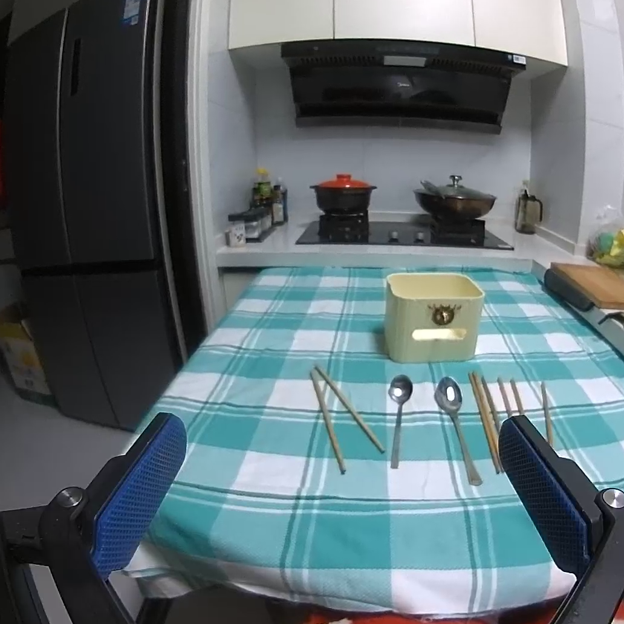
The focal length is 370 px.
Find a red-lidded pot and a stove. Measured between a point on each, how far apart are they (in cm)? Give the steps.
Red-lidded pot: pixel (338, 196), depth ≈ 130.5 cm
Stove: pixel (335, 228), depth ≈ 133.6 cm
Gap across the image ≈ 11.6 cm
Depth gap = 133.6 - 130.5 = 3.1 cm
Distance = √(gap across the image² + depth gap²) = √(11.6² + 3.1²) = 12.0 cm
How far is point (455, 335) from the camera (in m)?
0.628
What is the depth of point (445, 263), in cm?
112.6
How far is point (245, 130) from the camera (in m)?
1.381
